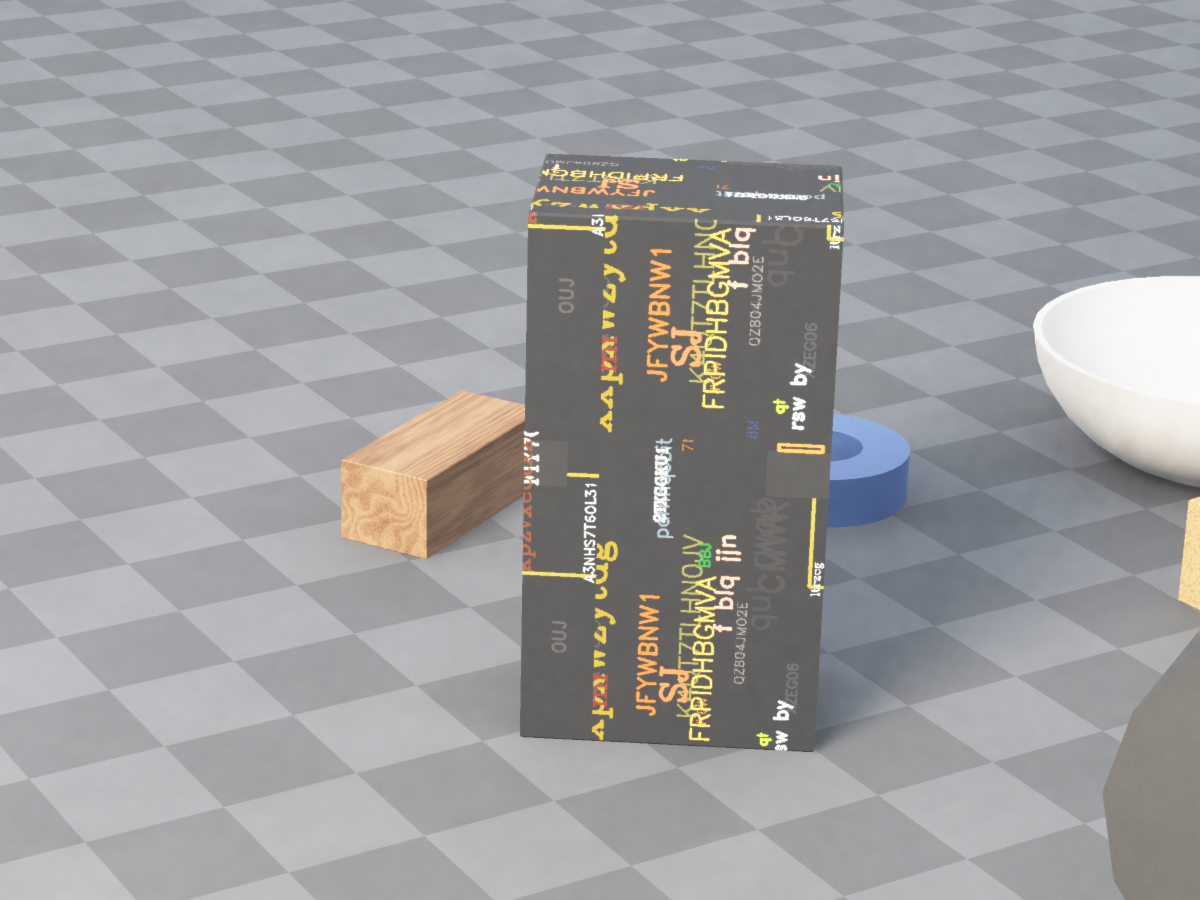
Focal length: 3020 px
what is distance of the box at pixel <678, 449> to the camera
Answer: roughly 0.907m
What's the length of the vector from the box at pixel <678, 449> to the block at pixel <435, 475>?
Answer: roughly 0.178m
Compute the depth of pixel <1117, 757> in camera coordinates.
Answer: roughly 0.674m
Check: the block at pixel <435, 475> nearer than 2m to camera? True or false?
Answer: true
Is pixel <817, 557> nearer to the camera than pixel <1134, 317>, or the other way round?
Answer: pixel <817, 557>
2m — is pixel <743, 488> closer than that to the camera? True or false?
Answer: true
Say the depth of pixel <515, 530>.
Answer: roughly 1.098m
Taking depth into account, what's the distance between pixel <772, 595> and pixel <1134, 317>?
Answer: roughly 0.358m
